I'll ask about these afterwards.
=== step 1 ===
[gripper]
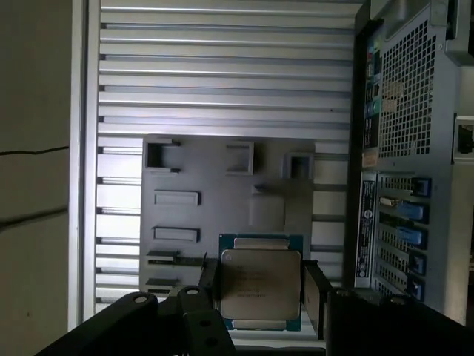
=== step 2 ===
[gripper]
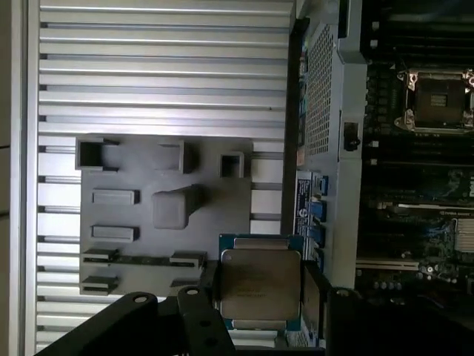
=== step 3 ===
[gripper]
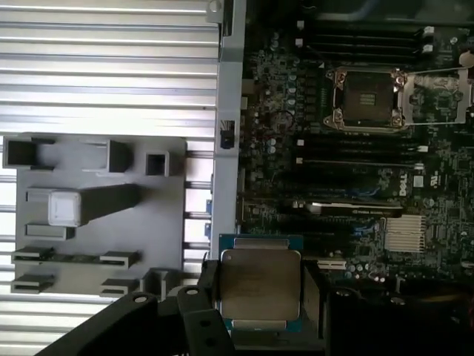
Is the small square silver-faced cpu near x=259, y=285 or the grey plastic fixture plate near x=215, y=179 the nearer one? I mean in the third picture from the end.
small square silver-faced cpu
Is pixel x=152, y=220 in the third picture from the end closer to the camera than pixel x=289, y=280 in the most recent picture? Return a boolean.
False
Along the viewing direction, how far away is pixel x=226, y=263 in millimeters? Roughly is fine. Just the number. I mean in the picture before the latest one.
156
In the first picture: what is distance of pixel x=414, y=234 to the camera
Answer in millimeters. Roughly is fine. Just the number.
234
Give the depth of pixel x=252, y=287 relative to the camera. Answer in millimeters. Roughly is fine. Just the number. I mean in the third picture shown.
156
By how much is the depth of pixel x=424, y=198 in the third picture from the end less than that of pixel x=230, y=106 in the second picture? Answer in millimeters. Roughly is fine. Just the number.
144
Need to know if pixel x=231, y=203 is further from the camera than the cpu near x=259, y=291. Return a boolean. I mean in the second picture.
True
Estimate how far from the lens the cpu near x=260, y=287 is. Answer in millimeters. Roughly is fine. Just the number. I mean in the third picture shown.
156
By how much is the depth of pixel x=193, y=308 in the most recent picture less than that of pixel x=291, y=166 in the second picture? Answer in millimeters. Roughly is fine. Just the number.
257
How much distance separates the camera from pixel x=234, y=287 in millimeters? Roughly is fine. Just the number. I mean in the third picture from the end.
156
